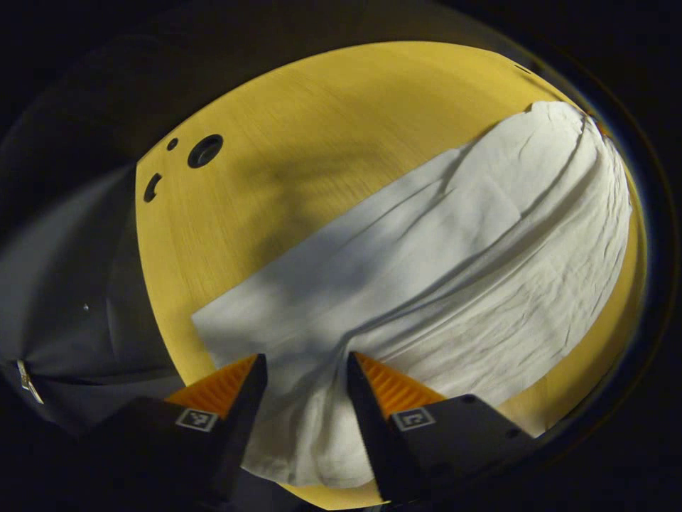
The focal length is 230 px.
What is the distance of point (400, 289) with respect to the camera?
14.1 cm

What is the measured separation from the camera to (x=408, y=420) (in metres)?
0.06

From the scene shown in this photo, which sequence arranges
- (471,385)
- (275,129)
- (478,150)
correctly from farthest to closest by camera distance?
(275,129) > (478,150) > (471,385)

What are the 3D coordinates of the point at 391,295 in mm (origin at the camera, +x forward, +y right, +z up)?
(141, 32, -28)

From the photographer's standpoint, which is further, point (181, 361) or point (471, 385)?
point (181, 361)

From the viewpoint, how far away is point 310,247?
15.9 centimetres

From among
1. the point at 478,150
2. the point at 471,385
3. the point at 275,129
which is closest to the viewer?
the point at 471,385

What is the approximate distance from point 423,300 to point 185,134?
0.38m

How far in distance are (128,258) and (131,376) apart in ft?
0.99

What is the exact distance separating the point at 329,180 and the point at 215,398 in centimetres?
17.7

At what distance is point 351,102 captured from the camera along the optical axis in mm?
185

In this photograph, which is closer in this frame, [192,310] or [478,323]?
[478,323]

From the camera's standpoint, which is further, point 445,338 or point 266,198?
point 266,198

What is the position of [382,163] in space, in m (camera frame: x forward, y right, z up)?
(0.164, 0.035, 0.081)

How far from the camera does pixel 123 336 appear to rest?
0.28 meters

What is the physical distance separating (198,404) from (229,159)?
0.780 feet

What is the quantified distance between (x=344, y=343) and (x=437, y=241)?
0.10 m

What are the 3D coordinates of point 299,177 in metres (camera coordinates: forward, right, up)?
(0.175, -0.032, 0.074)

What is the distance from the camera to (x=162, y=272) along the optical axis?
0.18 m

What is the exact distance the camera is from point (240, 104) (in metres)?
0.22

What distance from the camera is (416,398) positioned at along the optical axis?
0.08 meters

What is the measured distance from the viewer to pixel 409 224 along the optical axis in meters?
0.15

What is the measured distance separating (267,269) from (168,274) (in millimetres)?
122
